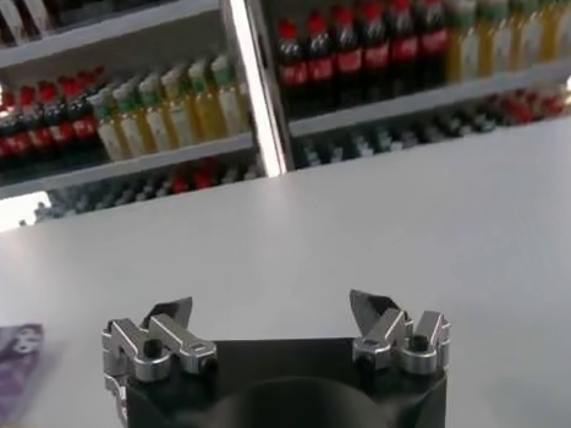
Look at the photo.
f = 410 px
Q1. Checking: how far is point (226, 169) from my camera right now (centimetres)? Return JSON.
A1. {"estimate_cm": 135.6}

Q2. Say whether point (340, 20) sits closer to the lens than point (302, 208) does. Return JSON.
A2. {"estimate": false}

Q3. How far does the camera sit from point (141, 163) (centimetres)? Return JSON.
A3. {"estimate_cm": 114.9}

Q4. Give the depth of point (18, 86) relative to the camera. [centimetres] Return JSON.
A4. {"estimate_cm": 141.8}

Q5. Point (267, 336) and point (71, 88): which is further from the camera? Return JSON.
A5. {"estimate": "point (71, 88)"}

